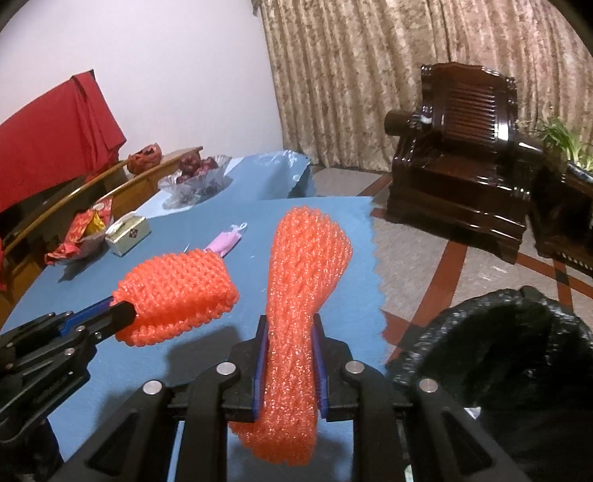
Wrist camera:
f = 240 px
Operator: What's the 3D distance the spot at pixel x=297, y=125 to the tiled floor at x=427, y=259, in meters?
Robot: 1.960
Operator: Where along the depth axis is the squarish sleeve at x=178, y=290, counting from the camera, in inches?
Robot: 6.3
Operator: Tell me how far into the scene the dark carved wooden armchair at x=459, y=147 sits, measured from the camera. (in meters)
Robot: 1.264
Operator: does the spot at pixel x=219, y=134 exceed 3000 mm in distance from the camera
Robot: No
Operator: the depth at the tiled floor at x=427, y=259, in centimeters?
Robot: 104.0
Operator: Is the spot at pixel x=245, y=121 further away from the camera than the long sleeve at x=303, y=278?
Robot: Yes
